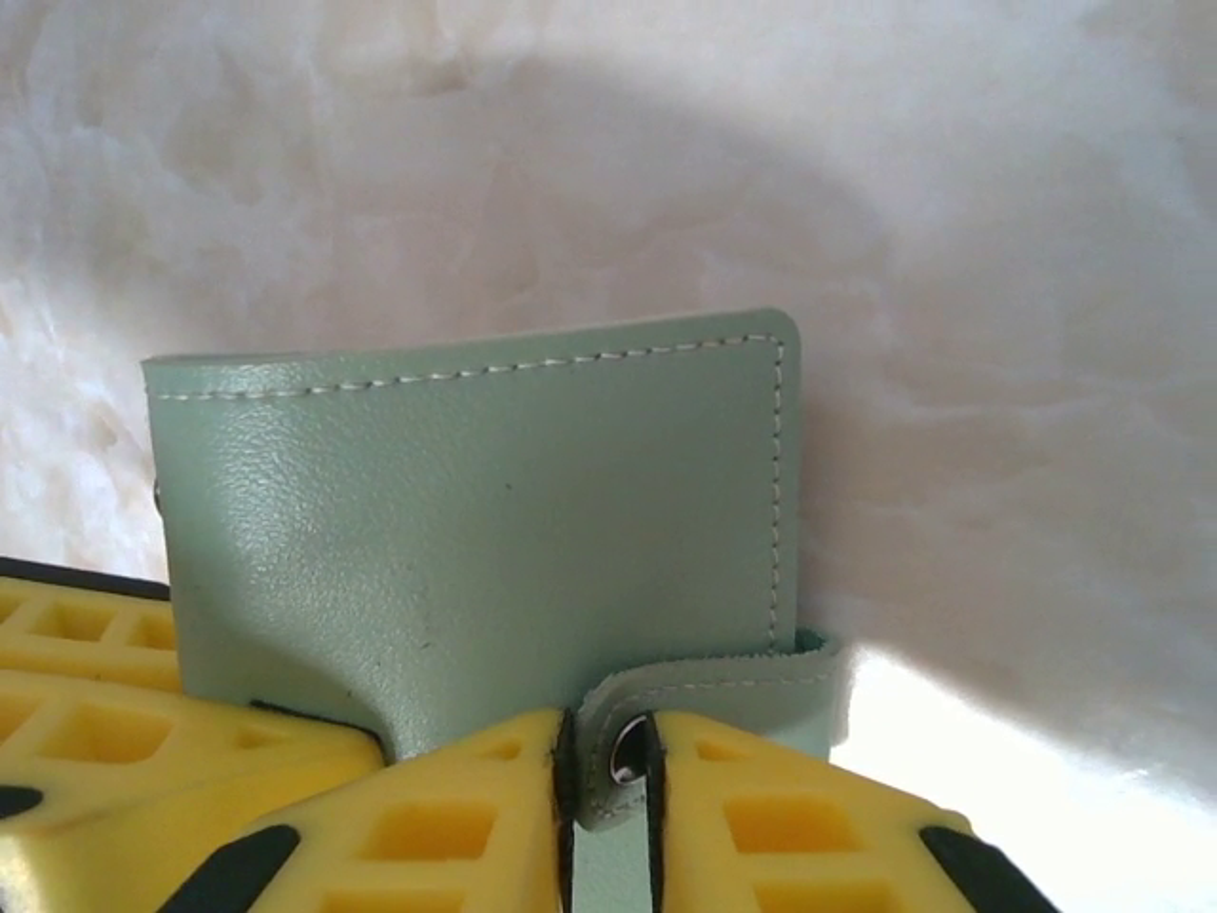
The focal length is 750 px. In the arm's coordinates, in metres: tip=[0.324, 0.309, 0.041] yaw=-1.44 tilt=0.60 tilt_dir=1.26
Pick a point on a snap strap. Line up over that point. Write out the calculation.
Snap strap: pixel (723, 685)
Spot straight below the gripper: (613, 747)
Offset right in the image ≈ 0.010 m
Offset up in the image ≈ 0.007 m
Image right, in the arm's axes = (cos(yaw), sin(yaw)) = (cos(-1.44), sin(-1.44)) = (0.130, -0.991)
Image up, in the arm's axes = (-sin(yaw), cos(yaw)) = (0.991, 0.130)
Move = offset right × image right + offset up × image up = 0.010 × (0.130, -0.991) + 0.007 × (0.991, 0.130) = (0.008, -0.009) m
New position = tip + move = (0.324, 0.309) + (0.008, -0.009) = (0.332, 0.300) m
Length of the move = √(0.008² + (-0.009)²) = 0.012 m
Already lined up (within 0.02 m)? 0.012 < 0.02, so yes
